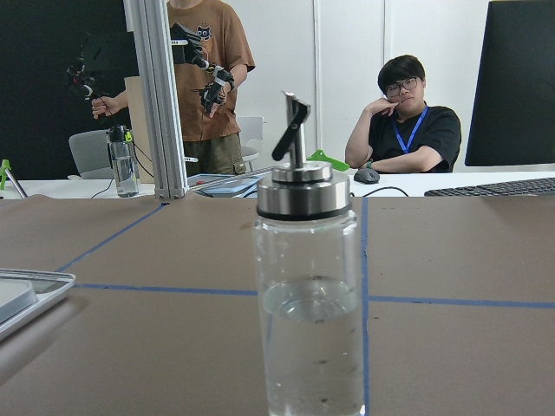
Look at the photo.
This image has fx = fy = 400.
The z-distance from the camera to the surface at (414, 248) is 54 cm.
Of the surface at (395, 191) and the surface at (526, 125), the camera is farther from the surface at (395, 191).
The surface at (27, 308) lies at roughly 39 cm from the camera.
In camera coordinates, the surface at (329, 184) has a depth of 20 cm.
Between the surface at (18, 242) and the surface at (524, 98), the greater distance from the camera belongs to the surface at (524, 98).
